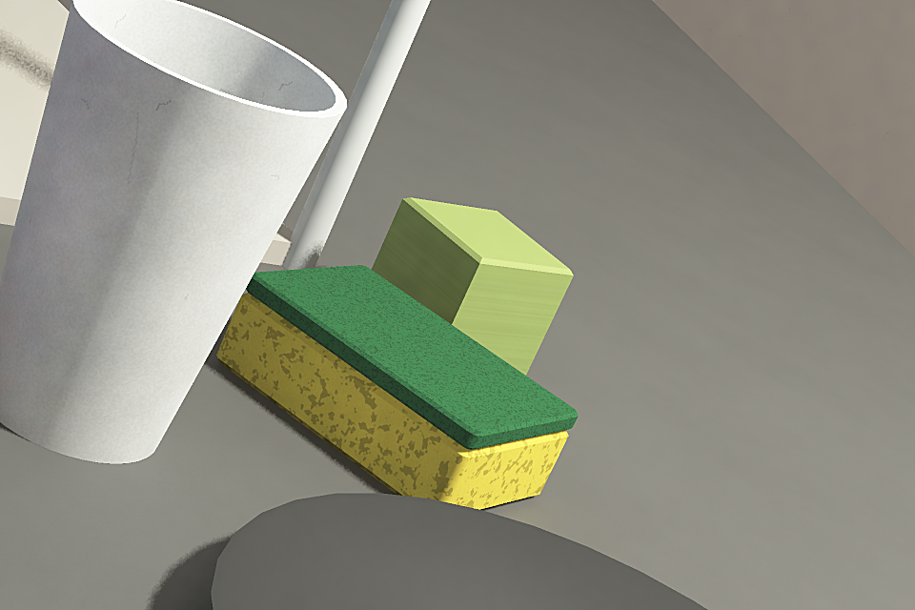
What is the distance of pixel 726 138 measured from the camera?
48.31 inches

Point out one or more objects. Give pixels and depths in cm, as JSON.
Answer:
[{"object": "sponge", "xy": [395, 386], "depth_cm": 59.1}, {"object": "cup", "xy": [147, 216], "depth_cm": 50.5}]

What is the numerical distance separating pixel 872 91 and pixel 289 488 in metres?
3.038

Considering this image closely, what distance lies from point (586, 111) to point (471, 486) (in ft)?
1.880

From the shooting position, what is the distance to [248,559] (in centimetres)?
49.1

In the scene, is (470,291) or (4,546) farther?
(470,291)

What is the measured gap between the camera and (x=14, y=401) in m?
0.531

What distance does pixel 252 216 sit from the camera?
515mm

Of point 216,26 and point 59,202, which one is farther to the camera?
point 216,26

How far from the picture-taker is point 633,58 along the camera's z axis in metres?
1.330

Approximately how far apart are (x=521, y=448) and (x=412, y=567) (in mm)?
81

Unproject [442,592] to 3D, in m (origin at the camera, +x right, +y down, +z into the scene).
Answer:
(-0.004, 0.073, 0.535)

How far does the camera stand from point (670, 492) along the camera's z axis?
2.245 ft

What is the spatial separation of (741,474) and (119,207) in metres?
0.296

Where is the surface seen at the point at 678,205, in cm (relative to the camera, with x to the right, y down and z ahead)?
(10.8, -4.9, 103.5)

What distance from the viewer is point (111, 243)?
50.8 centimetres

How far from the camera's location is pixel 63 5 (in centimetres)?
90.3

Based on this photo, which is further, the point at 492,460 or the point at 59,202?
the point at 492,460
